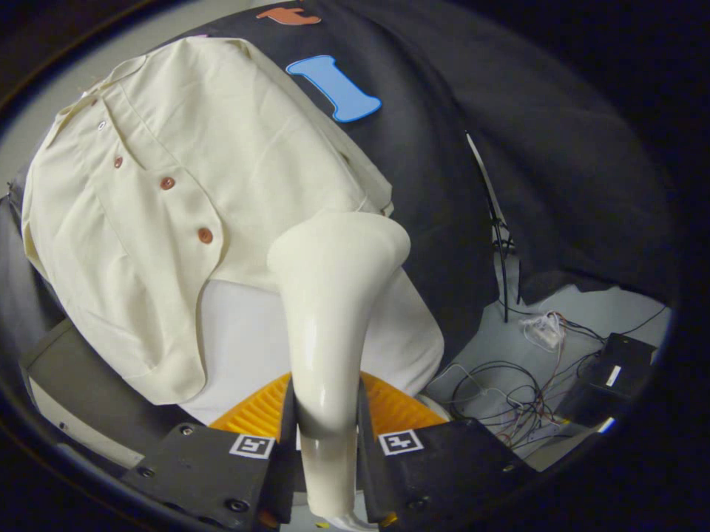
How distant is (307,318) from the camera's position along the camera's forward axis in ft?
0.388

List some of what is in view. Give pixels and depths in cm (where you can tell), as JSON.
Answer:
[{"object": "white garment", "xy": [251, 339], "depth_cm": 24.9}, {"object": "shirt", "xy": [161, 222], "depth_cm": 20.1}, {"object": "garment steamer", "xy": [330, 325], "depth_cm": 11.6}, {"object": "black box", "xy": [612, 369]}]

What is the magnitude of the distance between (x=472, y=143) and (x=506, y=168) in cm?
14.1

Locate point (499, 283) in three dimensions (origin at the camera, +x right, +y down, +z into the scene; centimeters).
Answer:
(72.7, 9.0, 105.7)

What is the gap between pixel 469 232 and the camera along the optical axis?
29.03 inches

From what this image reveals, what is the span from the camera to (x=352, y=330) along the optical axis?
0.119m

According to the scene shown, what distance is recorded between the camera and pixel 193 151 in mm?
195

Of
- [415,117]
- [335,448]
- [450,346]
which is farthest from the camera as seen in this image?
[450,346]

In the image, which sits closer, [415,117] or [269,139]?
[269,139]

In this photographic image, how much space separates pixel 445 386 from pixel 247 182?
124.0 cm

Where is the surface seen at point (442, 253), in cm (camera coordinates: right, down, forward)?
(26.3, -4.3, 69.4)

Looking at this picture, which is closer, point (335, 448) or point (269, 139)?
point (335, 448)

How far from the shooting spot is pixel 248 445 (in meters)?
0.054

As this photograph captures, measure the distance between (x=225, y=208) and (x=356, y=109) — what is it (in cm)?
54.2

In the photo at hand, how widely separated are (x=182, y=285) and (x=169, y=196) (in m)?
0.118

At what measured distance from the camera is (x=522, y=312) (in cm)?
99.4

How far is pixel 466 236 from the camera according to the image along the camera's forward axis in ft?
2.404

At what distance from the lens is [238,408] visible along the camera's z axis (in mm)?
84
